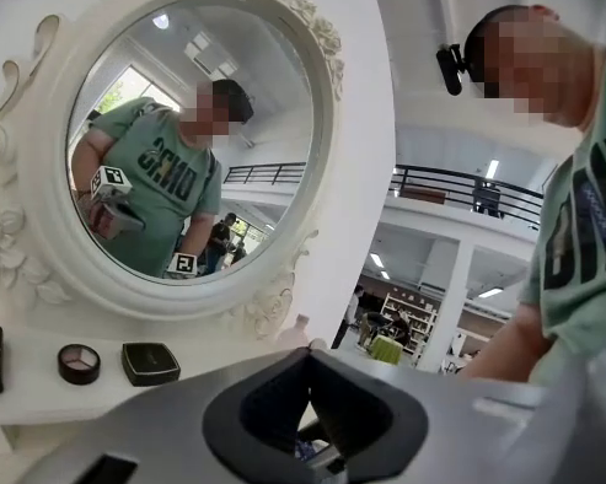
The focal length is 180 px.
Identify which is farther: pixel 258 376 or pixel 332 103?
pixel 332 103

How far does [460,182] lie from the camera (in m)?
2.99

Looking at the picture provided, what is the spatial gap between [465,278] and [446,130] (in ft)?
11.99

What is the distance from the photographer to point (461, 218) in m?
2.40

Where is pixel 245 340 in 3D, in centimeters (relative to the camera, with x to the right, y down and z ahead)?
(-13.4, 22.7, 38.2)

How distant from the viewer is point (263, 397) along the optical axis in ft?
0.19

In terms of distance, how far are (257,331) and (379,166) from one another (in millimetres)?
955

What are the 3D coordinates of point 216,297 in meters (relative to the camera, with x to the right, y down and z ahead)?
(-0.148, 0.095, 0.293)

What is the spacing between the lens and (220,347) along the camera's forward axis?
32.0cm

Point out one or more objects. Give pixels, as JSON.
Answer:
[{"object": "mirror", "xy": [323, 129]}]

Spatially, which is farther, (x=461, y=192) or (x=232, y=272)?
(x=461, y=192)

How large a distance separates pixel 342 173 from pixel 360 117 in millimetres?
249

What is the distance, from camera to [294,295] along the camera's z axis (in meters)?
0.50

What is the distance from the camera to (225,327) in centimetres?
33.4

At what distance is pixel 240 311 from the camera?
357 millimetres

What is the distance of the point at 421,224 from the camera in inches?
108.87

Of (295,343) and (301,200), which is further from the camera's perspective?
(301,200)

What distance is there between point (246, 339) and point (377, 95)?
1.07m
